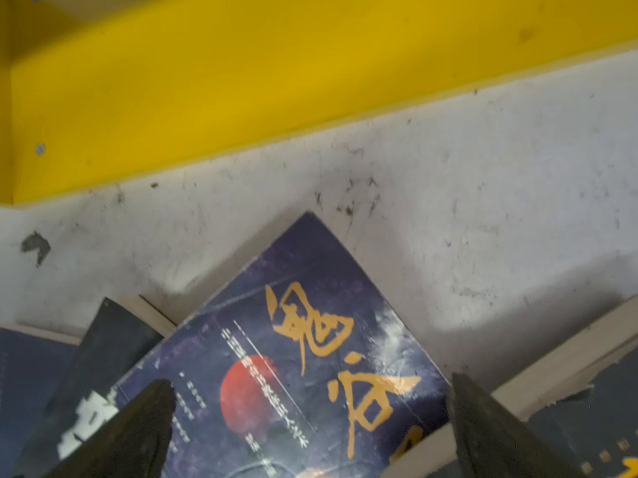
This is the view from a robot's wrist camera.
depth of the purple book at (301, 333): 0.152m.
